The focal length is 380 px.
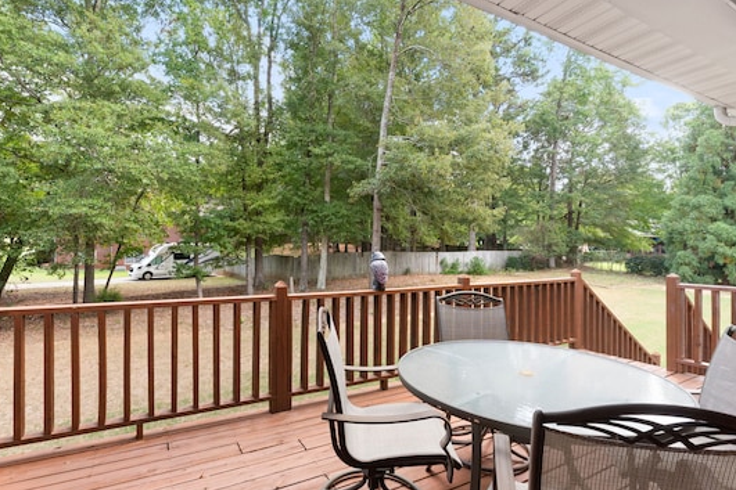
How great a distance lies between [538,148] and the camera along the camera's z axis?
16.9 metres

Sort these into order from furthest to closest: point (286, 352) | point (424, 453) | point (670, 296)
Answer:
point (670, 296) → point (286, 352) → point (424, 453)

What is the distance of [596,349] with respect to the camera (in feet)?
15.4

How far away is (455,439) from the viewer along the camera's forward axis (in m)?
2.54

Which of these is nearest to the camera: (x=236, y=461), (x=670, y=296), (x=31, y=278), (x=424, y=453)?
(x=424, y=453)

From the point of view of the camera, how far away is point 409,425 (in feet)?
6.17

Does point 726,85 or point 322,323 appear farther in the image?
point 726,85

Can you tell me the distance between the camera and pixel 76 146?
654cm

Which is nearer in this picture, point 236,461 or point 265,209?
point 236,461

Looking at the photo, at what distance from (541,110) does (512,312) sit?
1503cm

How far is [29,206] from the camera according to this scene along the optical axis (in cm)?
646

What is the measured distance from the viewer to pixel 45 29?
6634mm

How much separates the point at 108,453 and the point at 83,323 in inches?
276

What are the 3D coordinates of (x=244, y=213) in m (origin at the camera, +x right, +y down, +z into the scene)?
(-3.11, -0.79, 9.36)

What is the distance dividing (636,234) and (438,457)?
1859cm

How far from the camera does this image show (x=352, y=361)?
327 centimetres

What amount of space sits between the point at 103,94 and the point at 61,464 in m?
7.44

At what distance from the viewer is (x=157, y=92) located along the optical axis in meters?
7.78

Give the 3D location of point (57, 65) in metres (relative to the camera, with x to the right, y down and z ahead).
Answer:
(-5.62, -3.25, 6.57)

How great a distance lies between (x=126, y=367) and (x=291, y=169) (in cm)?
793

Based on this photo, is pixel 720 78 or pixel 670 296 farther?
pixel 670 296

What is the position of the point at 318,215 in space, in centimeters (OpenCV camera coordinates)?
(-136, -81, 1012)

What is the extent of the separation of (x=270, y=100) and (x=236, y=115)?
1.31 metres
